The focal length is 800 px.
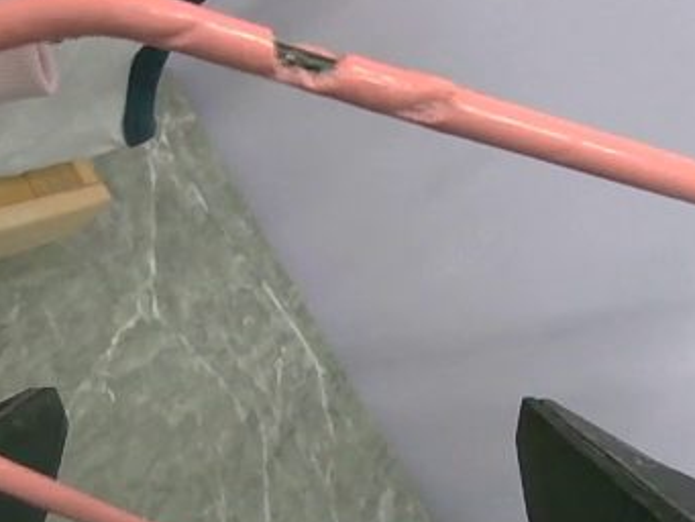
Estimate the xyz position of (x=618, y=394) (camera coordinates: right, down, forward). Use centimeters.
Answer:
(23.0, 11.4, 67.9)

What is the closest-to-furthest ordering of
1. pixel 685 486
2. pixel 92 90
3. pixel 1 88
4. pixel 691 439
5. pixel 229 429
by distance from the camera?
pixel 685 486, pixel 1 88, pixel 92 90, pixel 229 429, pixel 691 439

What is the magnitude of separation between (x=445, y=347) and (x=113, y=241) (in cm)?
31.5

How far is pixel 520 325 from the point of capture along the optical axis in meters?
0.70

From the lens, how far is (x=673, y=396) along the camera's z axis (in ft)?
2.16

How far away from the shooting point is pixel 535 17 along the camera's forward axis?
0.65 m

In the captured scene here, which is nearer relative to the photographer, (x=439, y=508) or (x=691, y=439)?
(x=691, y=439)

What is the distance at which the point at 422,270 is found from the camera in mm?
737

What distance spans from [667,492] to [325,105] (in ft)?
2.22

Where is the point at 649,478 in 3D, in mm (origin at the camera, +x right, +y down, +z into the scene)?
(38, 28, 101)

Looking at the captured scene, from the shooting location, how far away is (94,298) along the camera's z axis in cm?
57.2

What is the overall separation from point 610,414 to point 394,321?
0.21 meters

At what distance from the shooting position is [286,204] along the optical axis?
0.79 m

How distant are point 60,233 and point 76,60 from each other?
0.25m

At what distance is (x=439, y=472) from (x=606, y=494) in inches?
27.28

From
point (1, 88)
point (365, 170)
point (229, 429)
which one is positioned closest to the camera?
point (1, 88)

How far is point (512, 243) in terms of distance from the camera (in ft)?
2.28

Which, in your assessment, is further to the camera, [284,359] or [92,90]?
[284,359]

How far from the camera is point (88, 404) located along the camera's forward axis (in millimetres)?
522

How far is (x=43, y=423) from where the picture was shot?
0.453 ft

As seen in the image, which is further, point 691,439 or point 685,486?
point 691,439

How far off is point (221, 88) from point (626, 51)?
37.8 centimetres

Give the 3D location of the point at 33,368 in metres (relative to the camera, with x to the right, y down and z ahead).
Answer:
(-0.203, 0.069, 0.504)
